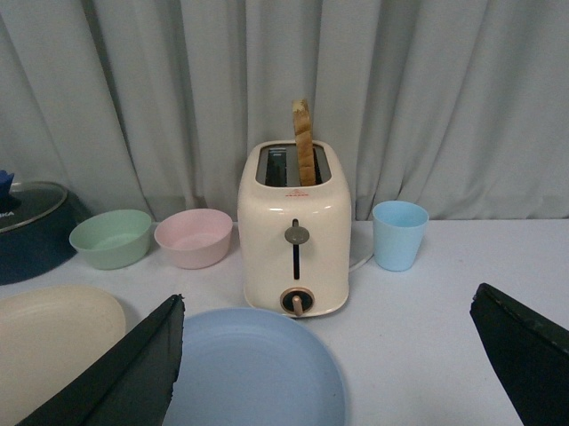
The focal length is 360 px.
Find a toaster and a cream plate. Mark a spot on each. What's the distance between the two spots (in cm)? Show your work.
Toaster: at (295, 226), depth ~ 35.9 cm
Cream plate: at (58, 328), depth ~ 42.9 cm
Difference across the image ~ 31.5 cm
Depth difference = 42.9 - 35.9 = 7.0 cm
Total distance = sqrt(difference across the image**2 + depth difference**2) = sqrt(31.5**2 + 7.0**2) = 32.3 cm
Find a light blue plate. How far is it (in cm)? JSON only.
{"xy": [255, 367], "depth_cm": 37.8}
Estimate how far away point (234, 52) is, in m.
0.49
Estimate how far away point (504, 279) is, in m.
0.50
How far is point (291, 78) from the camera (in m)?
0.51
